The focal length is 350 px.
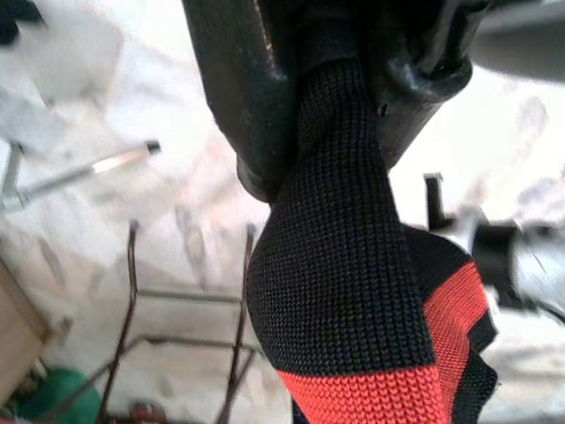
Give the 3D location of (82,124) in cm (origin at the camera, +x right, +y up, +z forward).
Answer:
(-55.3, 25.2, 96.6)

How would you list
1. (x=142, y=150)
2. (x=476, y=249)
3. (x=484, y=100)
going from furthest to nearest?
(x=142, y=150) → (x=484, y=100) → (x=476, y=249)

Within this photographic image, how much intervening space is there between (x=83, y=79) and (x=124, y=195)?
34.1 cm

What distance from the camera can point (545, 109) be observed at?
2.649ft

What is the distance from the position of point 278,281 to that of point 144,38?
94.4cm

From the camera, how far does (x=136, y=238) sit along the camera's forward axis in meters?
1.175

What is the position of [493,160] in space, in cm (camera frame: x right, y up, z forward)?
(52.1, 14.1, 87.9)

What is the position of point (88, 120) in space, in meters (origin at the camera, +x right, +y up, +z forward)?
(-0.531, 0.262, 0.957)

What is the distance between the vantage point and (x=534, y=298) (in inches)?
10.08

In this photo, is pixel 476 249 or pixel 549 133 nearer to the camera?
pixel 476 249

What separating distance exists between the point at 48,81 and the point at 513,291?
1.098 m

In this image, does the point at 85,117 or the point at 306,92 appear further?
the point at 85,117

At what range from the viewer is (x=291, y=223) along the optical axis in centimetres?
6.1

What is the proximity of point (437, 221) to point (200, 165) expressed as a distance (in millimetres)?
789

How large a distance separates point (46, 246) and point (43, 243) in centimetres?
1.3

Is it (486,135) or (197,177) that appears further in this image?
(197,177)

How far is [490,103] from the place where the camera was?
818mm

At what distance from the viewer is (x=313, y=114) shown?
0.059m

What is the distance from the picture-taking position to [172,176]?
101.9cm

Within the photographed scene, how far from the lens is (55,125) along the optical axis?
38.57 inches

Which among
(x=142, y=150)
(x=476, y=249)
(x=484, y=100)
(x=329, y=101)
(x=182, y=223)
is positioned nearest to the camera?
(x=329, y=101)

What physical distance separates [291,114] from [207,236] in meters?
1.099

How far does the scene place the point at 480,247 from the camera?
0.276 m
